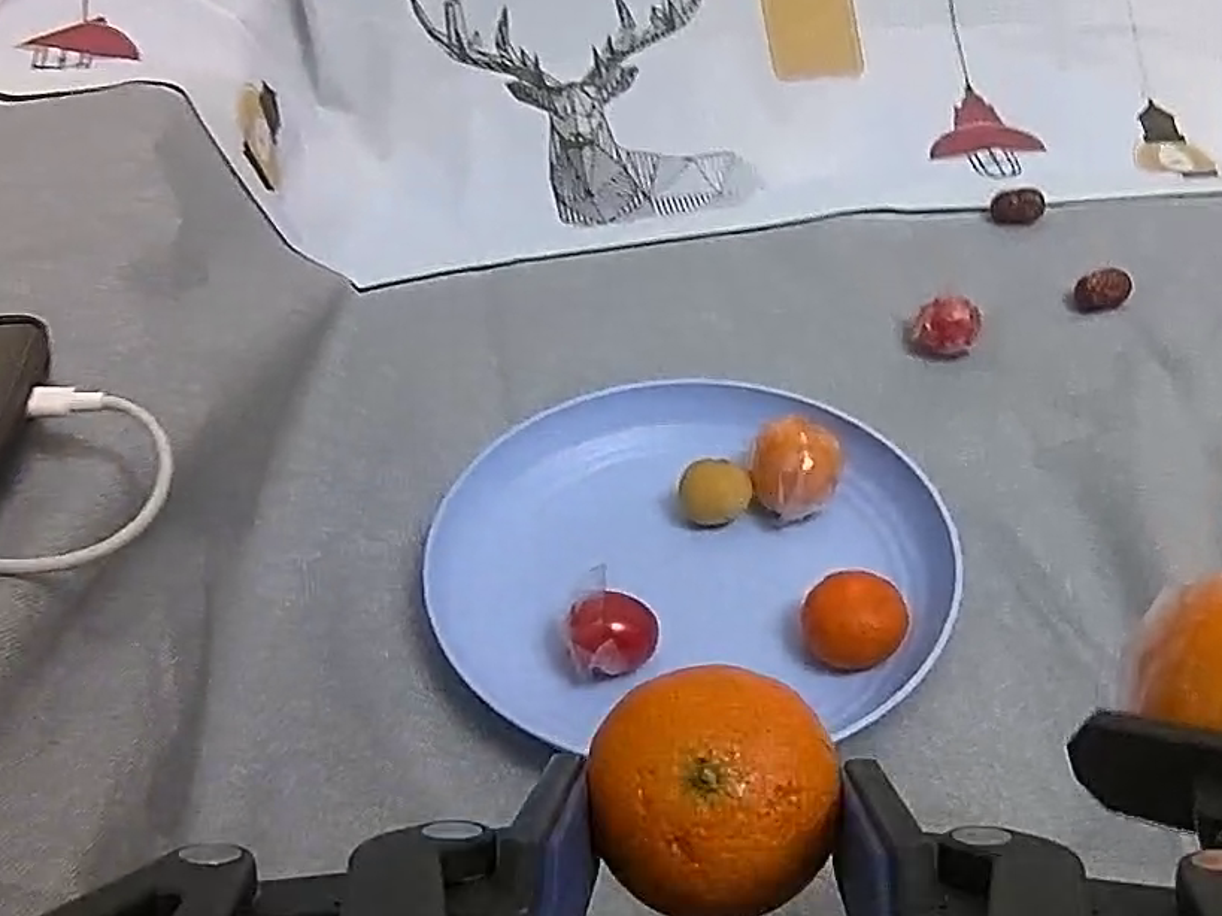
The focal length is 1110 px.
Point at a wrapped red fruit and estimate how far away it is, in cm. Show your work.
Pixel: (612, 633)
Edges: (563, 634), (658, 634)
Size in pixels = 658 - 563 = 95 px
Real size ≈ 3.3 cm
Depth = focal length · real size / size in pixels = 1110 · 3.3 / 95 = 38.6 cm
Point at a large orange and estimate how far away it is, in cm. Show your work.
Pixel: (716, 792)
Edges: (588, 795), (839, 795)
Size in pixels = 839 - 588 = 251 px
Real size ≈ 3.1 cm
Depth = focal length · real size / size in pixels = 1110 · 3.1 / 251 = 13.7 cm
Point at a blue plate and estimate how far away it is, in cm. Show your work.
Pixel: (515, 551)
Edges: (421, 579), (961, 548)
Size in pixels = √((961 - 421)² + (579 - 548)²) = 541 px
Real size ≈ 20.0 cm
Depth = focal length · real size / size in pixels = 1110 · 20.0 / 541 = 41.0 cm
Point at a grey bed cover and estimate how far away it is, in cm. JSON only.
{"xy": [8, 715], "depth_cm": 22.7}
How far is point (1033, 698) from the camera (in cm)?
38.5
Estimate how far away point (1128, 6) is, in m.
0.682
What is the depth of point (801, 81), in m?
0.661
